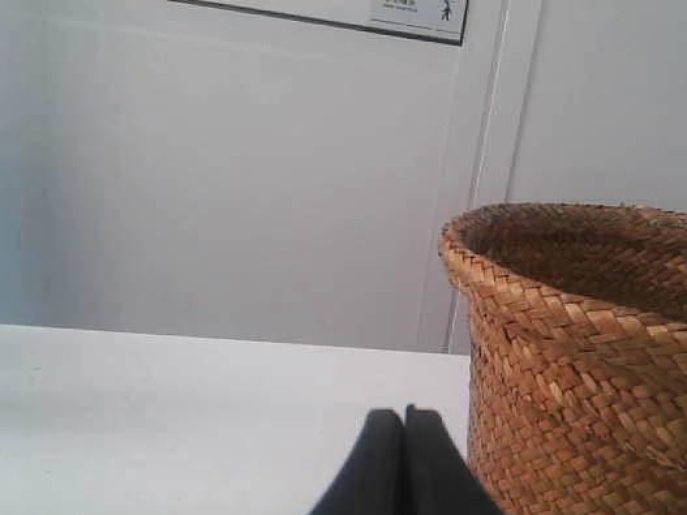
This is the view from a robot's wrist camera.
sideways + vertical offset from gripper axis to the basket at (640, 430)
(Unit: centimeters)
right 9cm, down 7cm
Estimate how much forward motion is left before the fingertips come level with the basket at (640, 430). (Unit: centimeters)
11cm
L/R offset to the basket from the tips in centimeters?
right 9cm
